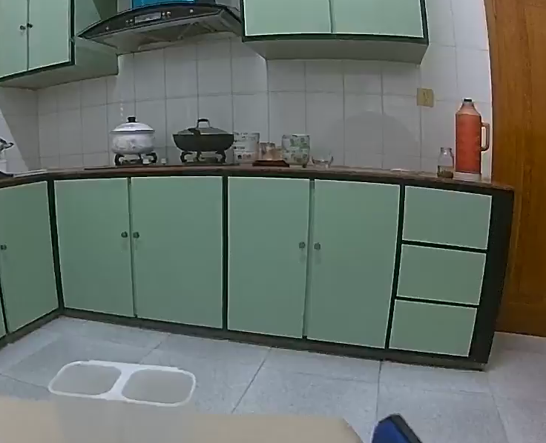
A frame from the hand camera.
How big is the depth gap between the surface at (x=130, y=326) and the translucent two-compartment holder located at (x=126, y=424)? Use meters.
1.73
